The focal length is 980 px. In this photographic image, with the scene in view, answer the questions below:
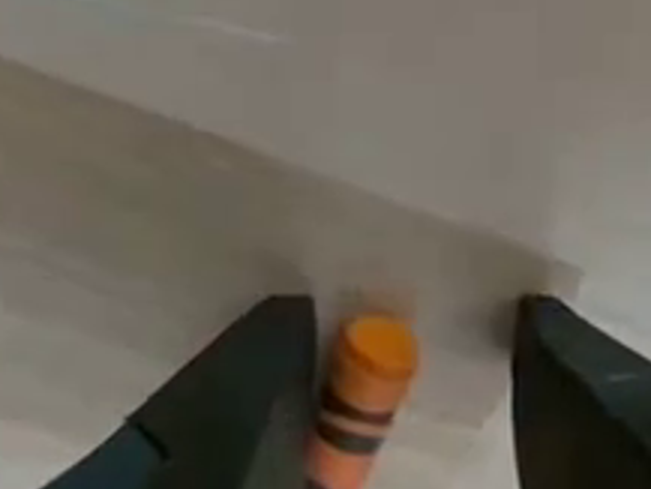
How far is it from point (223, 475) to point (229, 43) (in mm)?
41

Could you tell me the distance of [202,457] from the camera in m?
0.07

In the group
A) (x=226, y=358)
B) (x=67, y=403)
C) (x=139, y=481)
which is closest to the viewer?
(x=139, y=481)

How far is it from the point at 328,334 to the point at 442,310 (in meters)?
0.01

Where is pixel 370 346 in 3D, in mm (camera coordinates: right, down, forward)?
(5, 11, 105)

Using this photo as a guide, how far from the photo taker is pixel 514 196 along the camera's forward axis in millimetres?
100

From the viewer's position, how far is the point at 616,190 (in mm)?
100

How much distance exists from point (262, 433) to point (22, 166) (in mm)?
39

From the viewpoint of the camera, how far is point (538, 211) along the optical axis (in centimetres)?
10.1

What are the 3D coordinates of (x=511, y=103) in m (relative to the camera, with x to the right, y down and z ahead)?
(0.018, -0.014, 0.094)

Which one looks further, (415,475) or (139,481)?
(415,475)

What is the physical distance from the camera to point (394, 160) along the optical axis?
0.319 ft

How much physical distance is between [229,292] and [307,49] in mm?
29

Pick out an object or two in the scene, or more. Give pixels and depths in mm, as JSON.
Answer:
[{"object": "orange crayon", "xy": [346, 412], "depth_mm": 107}]

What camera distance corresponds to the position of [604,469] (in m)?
0.08

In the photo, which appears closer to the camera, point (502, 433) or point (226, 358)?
point (226, 358)

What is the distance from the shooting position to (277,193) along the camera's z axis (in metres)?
0.10

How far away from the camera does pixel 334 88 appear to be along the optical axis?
3.65 inches
